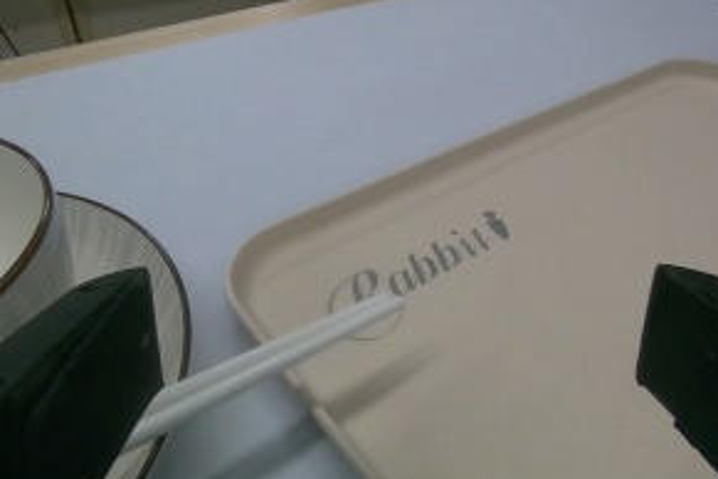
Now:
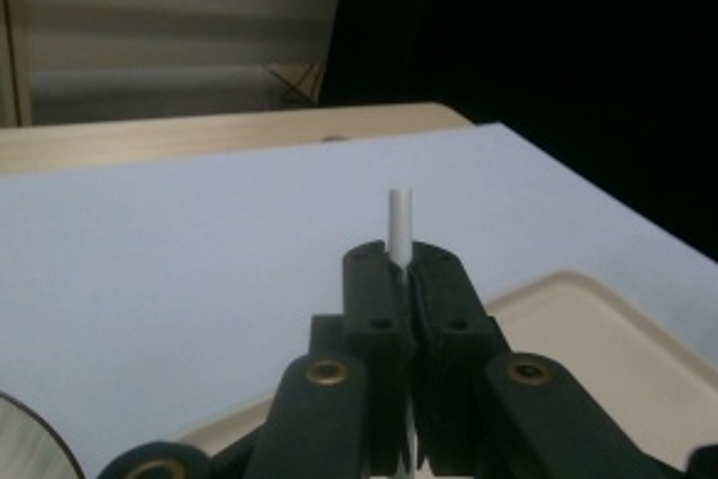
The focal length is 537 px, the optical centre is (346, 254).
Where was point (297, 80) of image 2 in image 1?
hidden
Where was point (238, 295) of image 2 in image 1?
[308, 126]
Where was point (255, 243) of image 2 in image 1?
[319, 85]
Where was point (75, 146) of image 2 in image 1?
[132, 47]
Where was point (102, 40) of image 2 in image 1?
[156, 10]
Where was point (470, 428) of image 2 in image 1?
on the gripper
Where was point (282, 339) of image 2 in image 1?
[360, 155]
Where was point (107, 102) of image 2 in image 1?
hidden
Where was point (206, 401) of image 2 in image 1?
[288, 210]
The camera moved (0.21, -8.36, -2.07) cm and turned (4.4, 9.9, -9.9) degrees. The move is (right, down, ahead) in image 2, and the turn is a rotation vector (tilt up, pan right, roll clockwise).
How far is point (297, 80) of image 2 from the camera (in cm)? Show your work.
Match in image 1: hidden, so can't triangulate
Depth by eye ≈ 236.5 cm
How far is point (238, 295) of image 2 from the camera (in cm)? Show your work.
Match in image 1: (308, 126)
Lens distortion: small
With the camera's turn undone = (308, 126) rotated by (-4.4, -9.9, 9.9) degrees = (234, 154)
Shift in y = 154 - 295 = -141 px
Pixels from centre = 154 - 254 = -100 px
Depth = (focal length · move down - pixels from centre · move ahead) / shift = (537 · (-8.36) - (-100) · (-2.07)) / (-141) = (-4489.32 - 207) / (-141) = -4696.32 / (-141) = 33.3 cm
